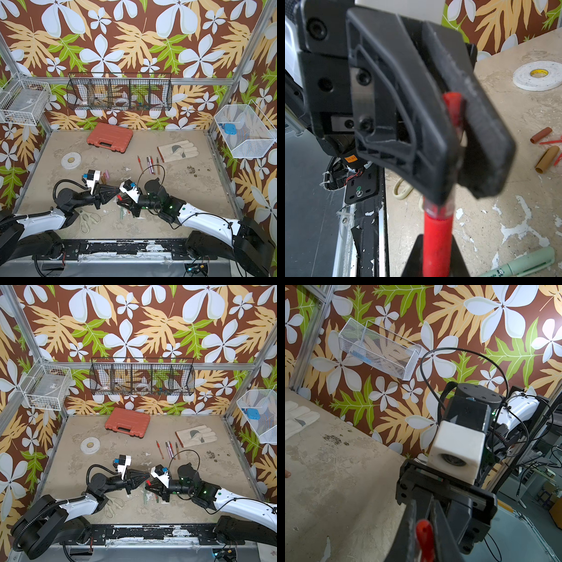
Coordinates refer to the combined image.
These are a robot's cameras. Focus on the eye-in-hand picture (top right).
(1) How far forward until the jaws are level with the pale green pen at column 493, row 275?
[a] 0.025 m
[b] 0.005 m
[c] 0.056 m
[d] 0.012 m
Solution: [c]
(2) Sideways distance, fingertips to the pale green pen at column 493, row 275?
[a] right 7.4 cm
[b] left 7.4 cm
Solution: [a]
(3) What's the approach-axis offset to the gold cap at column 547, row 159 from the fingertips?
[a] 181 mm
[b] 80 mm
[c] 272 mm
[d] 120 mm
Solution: [a]
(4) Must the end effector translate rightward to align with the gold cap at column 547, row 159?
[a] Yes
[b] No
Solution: [a]
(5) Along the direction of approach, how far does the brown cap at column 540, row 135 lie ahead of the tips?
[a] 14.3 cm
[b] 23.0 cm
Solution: [b]
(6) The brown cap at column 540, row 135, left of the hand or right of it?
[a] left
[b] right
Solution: [b]
